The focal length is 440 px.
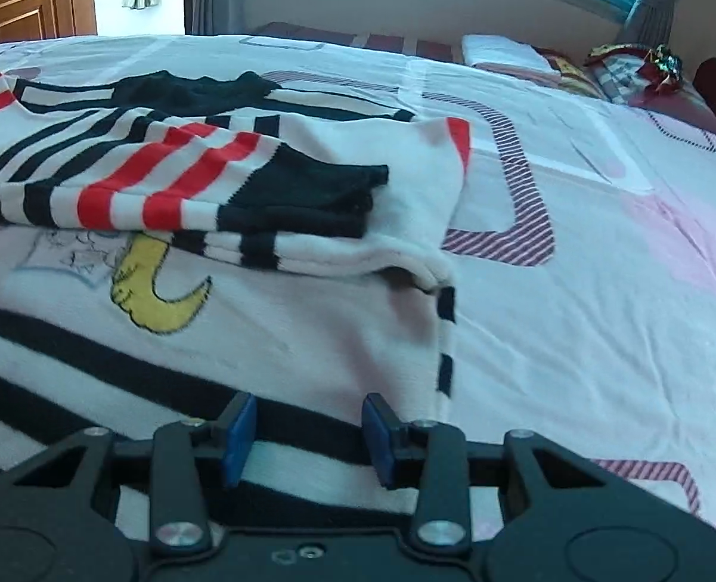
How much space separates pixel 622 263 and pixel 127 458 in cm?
30.0

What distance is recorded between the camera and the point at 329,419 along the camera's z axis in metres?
0.156

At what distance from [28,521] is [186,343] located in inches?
5.00

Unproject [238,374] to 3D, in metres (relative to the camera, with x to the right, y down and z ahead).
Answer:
(-0.046, 0.032, 0.165)

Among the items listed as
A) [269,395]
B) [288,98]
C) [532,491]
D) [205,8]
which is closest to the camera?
[532,491]

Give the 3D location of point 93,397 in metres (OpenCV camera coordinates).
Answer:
(-0.102, 0.041, 0.146)

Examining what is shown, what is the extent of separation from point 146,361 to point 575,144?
0.425 meters

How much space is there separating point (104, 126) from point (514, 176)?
30.9 cm

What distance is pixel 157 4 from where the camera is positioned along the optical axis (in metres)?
2.861

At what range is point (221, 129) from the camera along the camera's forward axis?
285 millimetres

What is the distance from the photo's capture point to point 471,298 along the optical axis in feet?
0.722

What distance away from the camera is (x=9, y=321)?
0.160m

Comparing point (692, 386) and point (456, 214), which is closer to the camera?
point (692, 386)

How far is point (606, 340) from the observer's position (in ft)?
0.700

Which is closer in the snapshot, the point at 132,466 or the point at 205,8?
the point at 132,466

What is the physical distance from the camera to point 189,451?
0.082m

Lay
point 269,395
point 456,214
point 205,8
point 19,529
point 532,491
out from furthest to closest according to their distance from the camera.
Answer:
1. point 205,8
2. point 456,214
3. point 269,395
4. point 532,491
5. point 19,529

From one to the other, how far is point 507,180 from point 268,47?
0.358 metres

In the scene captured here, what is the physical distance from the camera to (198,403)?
6.06 inches

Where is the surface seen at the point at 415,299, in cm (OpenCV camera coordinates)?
(2.6, 0.4, 19.9)

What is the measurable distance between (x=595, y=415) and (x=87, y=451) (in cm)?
19.3

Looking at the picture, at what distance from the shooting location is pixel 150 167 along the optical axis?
0.231 metres
